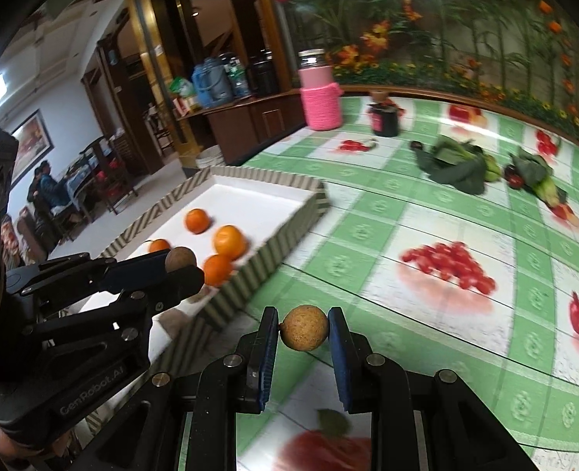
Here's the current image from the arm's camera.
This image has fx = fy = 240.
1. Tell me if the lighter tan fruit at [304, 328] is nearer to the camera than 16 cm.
yes
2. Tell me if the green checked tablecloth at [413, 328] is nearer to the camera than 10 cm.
no
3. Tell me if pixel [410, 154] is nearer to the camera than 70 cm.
yes
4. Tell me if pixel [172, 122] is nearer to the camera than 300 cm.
yes
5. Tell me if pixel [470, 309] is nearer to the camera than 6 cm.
no
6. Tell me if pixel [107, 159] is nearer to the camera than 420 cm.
yes
